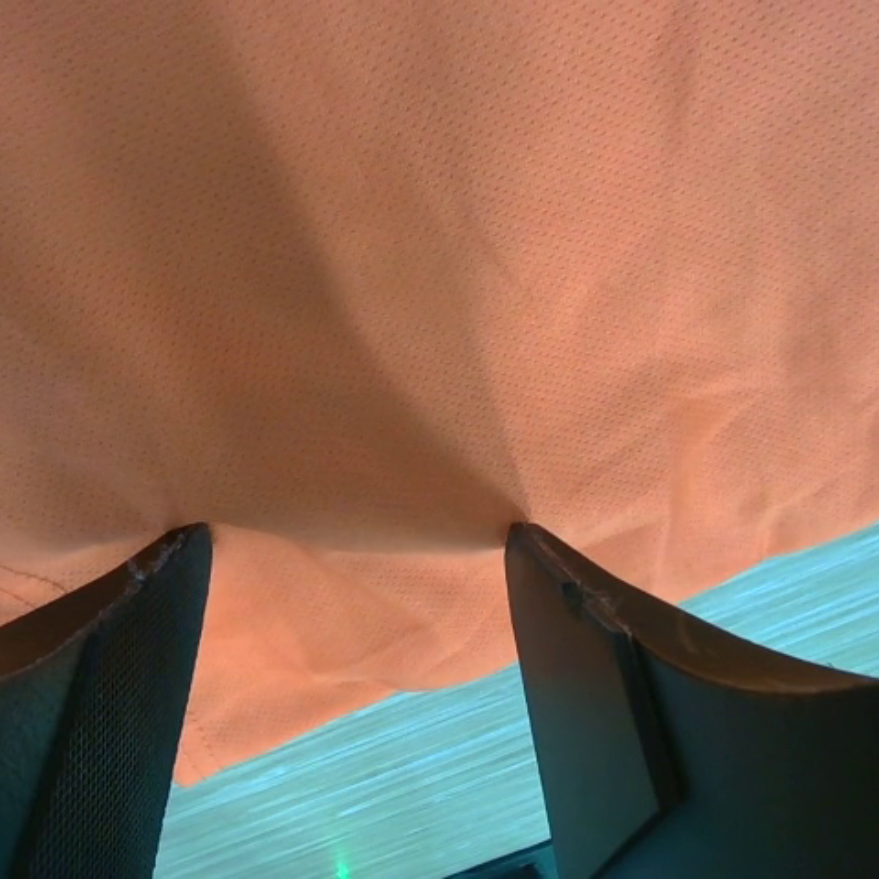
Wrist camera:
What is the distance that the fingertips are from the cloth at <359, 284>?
Around 53 millimeters
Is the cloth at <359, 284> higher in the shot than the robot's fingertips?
Yes
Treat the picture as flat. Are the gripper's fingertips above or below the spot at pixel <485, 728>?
Above
